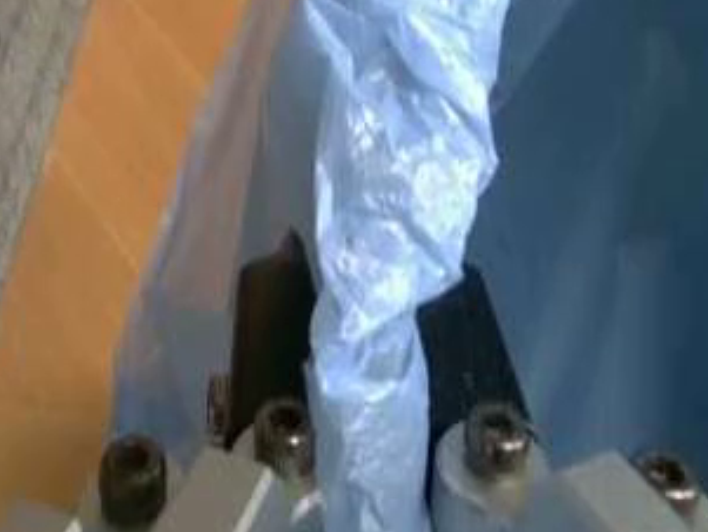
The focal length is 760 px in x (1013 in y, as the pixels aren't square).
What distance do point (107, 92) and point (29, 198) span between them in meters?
0.111

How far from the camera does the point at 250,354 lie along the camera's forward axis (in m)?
0.103

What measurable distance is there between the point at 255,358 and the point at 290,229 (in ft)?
0.060

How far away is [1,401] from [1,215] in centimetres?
13.2

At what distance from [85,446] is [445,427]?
0.451m

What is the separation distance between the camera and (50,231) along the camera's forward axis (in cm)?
57.8

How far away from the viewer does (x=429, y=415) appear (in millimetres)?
97

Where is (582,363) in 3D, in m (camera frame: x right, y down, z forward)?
(0.075, 0.024, 0.259)

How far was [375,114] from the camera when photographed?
10.1cm

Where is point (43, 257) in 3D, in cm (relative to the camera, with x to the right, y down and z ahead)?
(-24.2, -0.5, 56.5)

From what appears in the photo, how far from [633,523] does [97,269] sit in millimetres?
540

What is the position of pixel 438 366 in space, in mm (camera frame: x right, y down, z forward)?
(11, 10, 102)

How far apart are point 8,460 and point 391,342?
1.523 ft

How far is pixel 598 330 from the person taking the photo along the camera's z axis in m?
0.255

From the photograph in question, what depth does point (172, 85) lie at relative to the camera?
675 mm

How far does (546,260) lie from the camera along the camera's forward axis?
253mm

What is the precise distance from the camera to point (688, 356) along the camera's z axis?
0.817ft

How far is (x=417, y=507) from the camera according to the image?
0.094m
